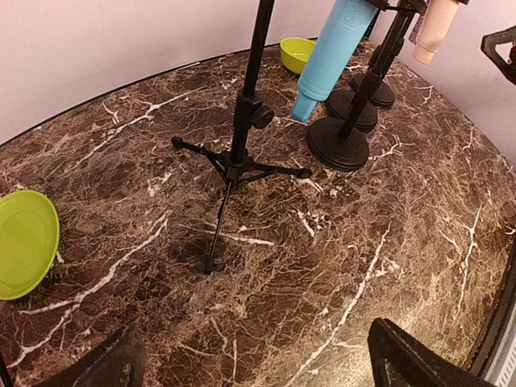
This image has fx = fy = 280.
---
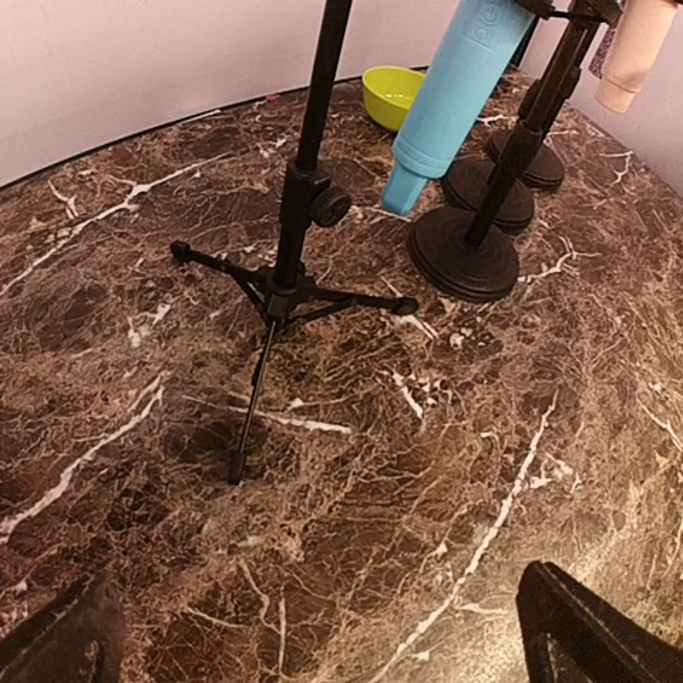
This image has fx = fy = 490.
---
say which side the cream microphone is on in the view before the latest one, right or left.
Right
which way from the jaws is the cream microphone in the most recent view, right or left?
Right
